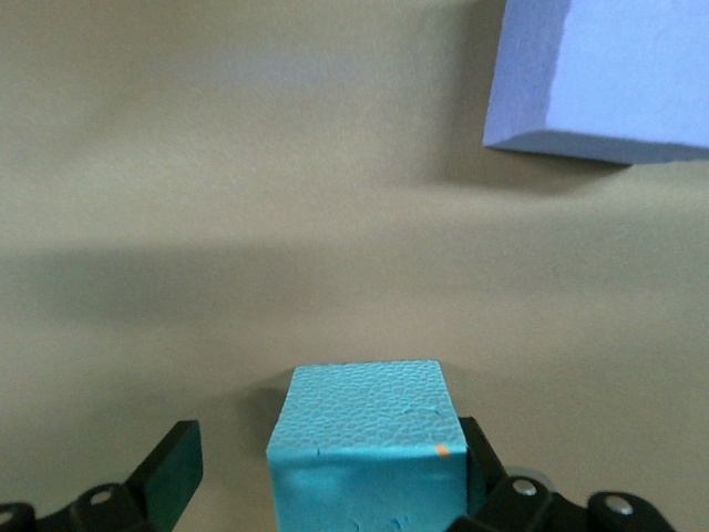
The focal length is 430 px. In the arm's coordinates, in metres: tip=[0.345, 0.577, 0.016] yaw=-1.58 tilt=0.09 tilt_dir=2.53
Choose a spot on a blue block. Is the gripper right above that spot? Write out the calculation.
Blue block: pixel (368, 448)
Spot straight below the gripper: (328, 423)
Error right in the image ~ 0.016 m
Error up in the image ~ 0.017 m, after correcting for the viewing angle (in raw pixels, the point is below the landing spot)
Image right, in the arm's axes = (cos(yaw), sin(yaw)) = (cos(-1.58), sin(-1.58)) = (-0.009, -1.000)
Image up, in the arm's axes = (-sin(yaw), cos(yaw)) = (1.000, -0.009)
Move = error right * image right + error up * image up = 0.016 * (-0.009, -1.000) + 0.017 * (1.000, -0.009) = (0.017, -0.016) m
Target = tip + move = (0.345, 0.577) + (0.017, -0.016) = (0.362, 0.561) m
Distance to move = sqrt(0.017**2 + (-0.016)**2) = 0.023 m
Lined up (within 0.02 m)? 0.023 >= 0.02, so no
